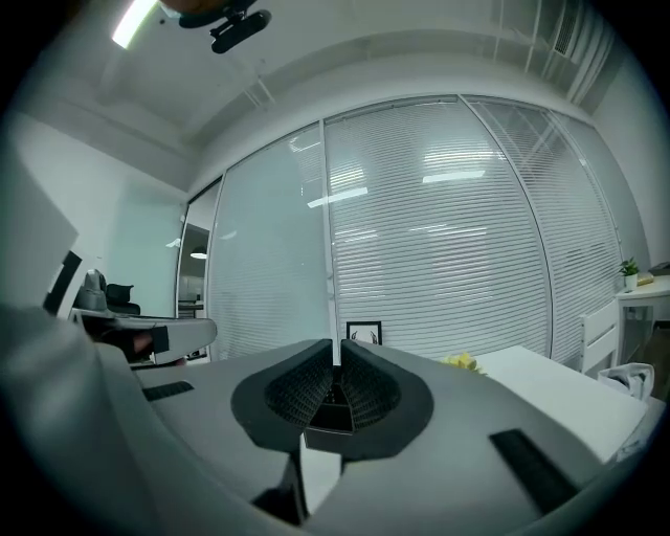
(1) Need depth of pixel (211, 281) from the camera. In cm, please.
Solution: 110.9 cm
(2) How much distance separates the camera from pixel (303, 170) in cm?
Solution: 95.6 cm
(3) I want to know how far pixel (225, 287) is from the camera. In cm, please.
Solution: 103.2 cm
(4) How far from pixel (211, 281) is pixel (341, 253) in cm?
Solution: 111.8 cm
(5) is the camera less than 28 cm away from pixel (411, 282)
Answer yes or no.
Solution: no
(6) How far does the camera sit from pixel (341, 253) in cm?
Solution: 76.9 cm
